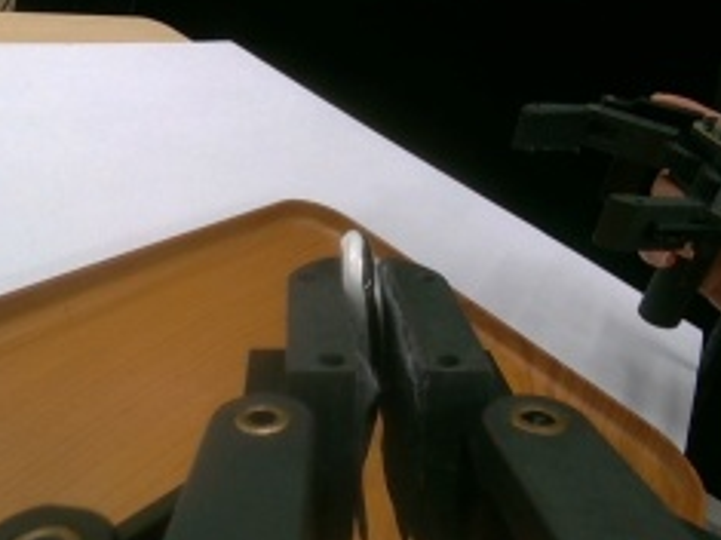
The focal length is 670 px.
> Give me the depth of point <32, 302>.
It's about 246 millimeters away.
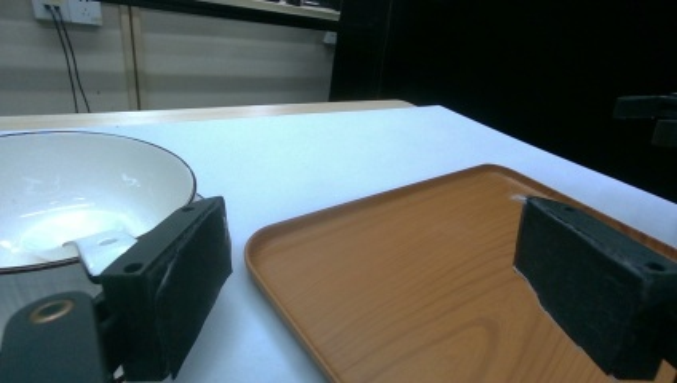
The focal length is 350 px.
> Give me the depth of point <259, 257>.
It's about 236 millimeters away.
